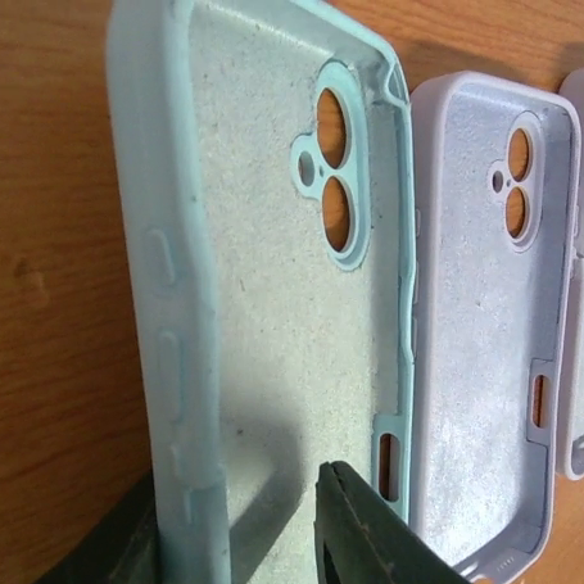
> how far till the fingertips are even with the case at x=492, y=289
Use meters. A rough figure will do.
0.07m
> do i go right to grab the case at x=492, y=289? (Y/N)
Y
